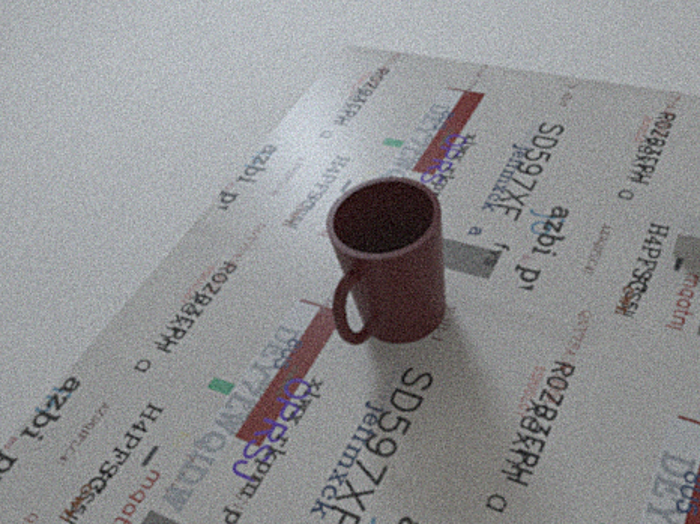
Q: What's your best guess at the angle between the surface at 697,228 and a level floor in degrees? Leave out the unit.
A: 1
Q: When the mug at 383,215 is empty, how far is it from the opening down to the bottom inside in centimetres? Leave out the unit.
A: 10
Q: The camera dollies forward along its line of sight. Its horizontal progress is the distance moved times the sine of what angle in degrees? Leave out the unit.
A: 44
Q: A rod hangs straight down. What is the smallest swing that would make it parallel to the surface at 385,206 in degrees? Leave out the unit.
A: 3
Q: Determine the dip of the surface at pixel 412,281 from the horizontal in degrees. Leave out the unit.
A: 87
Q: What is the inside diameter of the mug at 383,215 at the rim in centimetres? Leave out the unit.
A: 7
